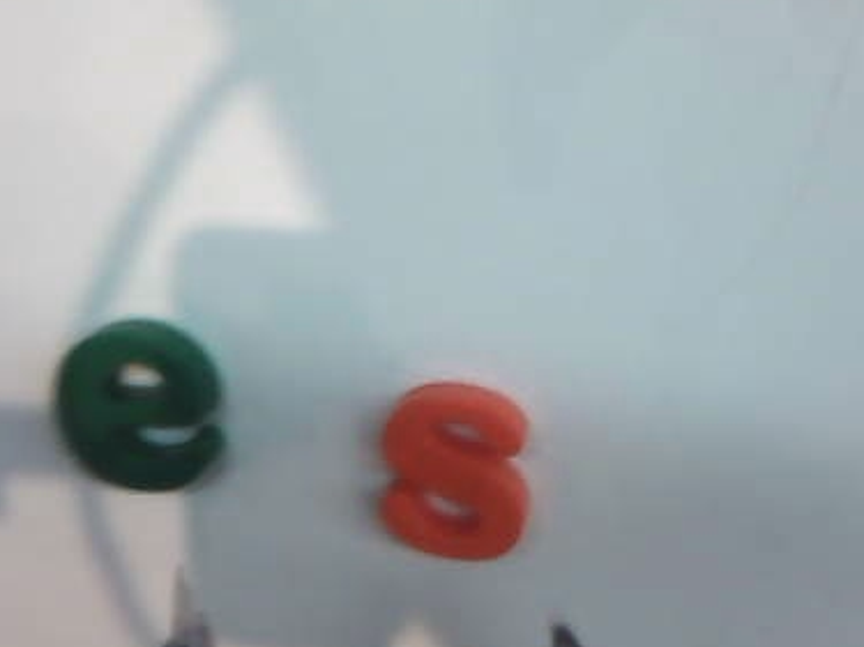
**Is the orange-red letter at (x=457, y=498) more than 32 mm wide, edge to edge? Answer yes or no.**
No.

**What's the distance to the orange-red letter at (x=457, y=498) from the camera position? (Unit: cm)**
Around 13.9 cm.

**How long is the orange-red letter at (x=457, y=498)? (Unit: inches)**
Probably 1.0 in.

